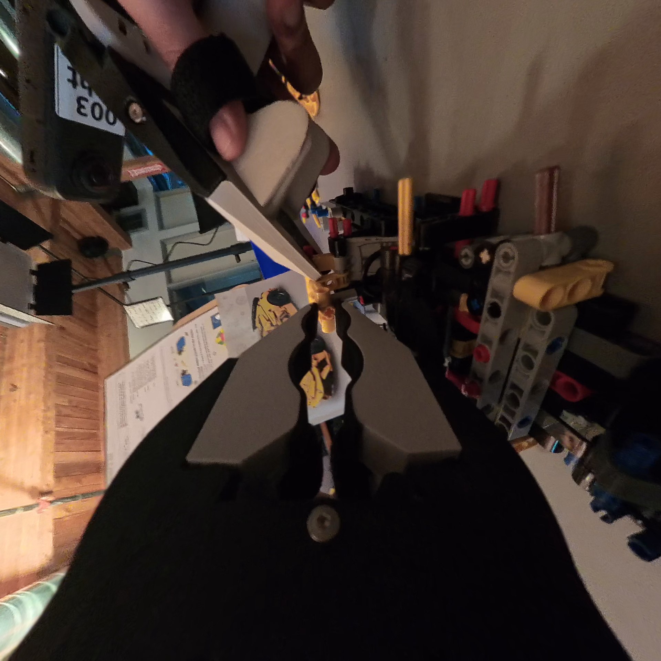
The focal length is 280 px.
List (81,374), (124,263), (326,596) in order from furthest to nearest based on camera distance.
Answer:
(124,263)
(81,374)
(326,596)

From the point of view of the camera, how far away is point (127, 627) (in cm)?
3.9

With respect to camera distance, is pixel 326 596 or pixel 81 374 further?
pixel 81 374

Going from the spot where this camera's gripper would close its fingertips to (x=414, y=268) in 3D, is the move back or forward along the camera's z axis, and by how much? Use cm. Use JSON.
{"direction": "back", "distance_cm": 4.8}

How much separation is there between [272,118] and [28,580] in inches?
144.44

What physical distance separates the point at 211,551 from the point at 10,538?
367.9 cm

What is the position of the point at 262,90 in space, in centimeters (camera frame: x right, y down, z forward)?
(-3.0, -10.5, 12.1)

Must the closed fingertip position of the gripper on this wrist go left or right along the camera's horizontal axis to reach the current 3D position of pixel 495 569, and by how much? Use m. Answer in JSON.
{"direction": "right", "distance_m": 0.026}

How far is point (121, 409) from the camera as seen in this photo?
0.601 m

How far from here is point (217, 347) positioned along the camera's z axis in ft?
1.734

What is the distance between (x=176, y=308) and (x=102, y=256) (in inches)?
61.80

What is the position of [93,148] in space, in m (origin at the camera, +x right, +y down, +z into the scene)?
(-0.140, -0.108, 0.164)

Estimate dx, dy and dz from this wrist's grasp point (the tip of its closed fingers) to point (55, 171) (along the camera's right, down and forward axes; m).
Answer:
(-0.153, -0.074, 0.002)

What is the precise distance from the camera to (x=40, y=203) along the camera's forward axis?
3.535 meters

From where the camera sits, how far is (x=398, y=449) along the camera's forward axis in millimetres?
66

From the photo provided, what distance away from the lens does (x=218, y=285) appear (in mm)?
4738

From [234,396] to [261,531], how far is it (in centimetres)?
3.9

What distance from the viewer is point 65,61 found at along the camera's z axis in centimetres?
13.7

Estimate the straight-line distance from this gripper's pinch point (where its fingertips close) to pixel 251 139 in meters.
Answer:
0.085

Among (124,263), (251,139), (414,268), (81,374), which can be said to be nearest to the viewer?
(414,268)

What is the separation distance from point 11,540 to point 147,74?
366.3 cm

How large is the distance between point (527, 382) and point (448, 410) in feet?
0.086

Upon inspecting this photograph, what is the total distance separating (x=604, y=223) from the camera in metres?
0.070

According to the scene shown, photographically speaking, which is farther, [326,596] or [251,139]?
[251,139]

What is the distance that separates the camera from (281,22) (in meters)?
0.122

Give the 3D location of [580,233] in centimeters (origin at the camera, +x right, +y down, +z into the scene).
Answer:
(6.6, -2.5, 7.3)

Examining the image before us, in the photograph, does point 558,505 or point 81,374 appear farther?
point 81,374
